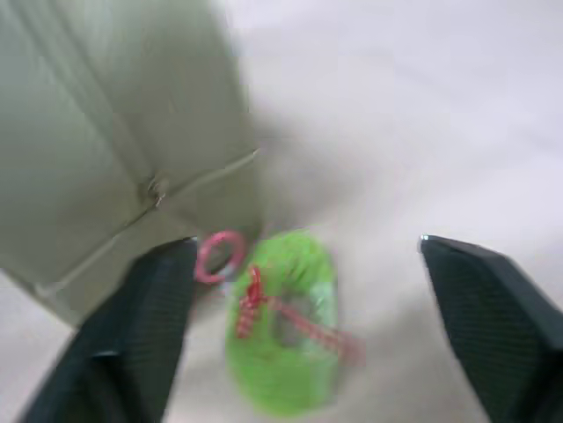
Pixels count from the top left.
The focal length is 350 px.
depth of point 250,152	14.7 centimetres
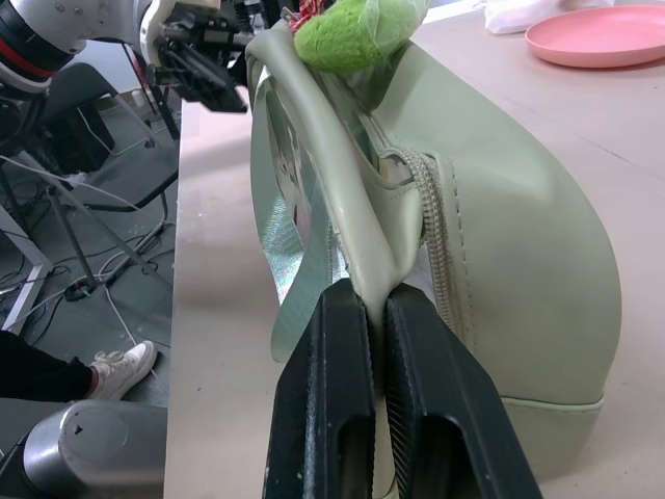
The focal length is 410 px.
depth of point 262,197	22.9 centimetres
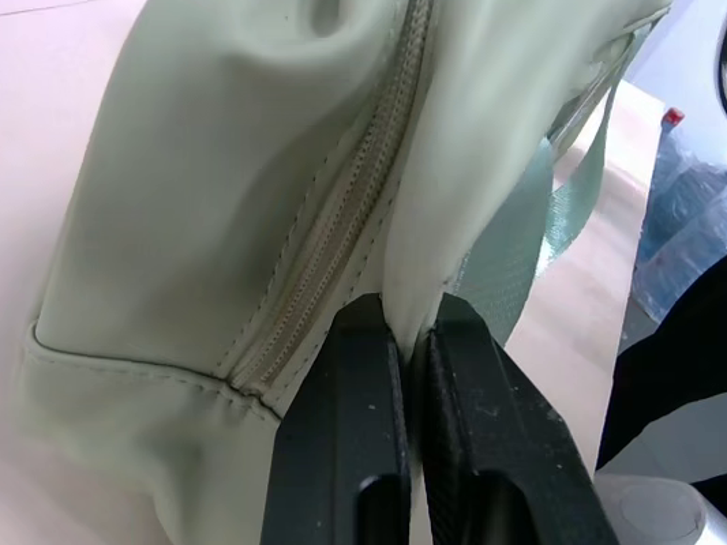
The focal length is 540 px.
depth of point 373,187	9.1 centimetres
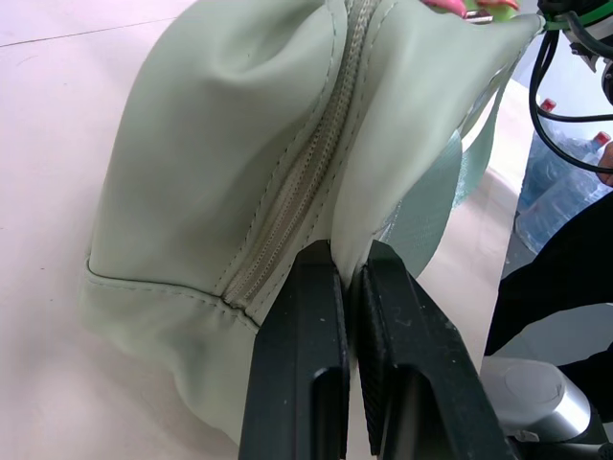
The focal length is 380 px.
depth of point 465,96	8.3 centimetres
